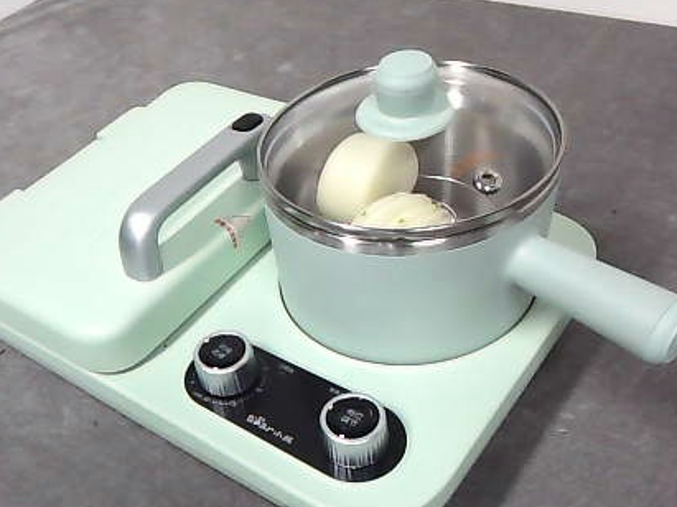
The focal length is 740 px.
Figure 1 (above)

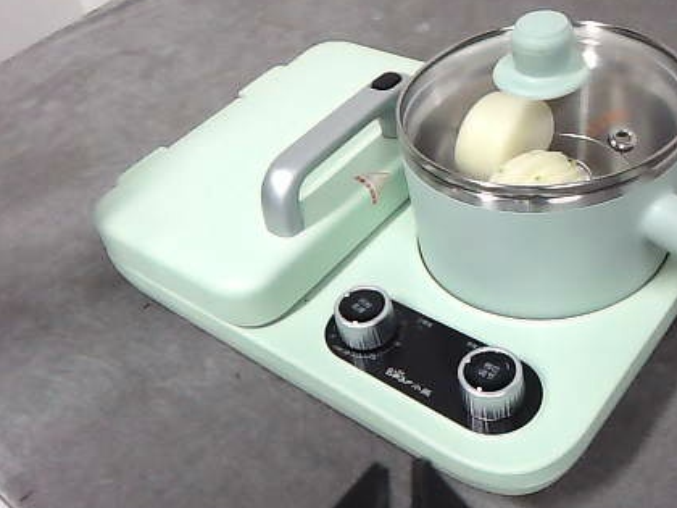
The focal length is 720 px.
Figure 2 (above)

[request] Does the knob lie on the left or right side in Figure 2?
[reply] right
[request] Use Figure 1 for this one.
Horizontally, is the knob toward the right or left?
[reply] left
